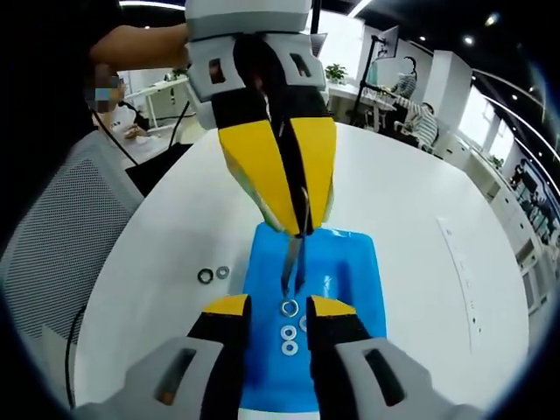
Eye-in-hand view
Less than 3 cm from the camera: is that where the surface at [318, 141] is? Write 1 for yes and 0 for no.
0
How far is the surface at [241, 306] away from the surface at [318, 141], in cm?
roughly 9.0 cm
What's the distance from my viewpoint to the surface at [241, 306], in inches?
roughly 3.5 in
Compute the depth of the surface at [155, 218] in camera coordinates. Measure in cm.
roughly 23.1 cm
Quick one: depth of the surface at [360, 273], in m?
roughly 0.179 m
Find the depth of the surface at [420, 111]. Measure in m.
roughly 1.417 m
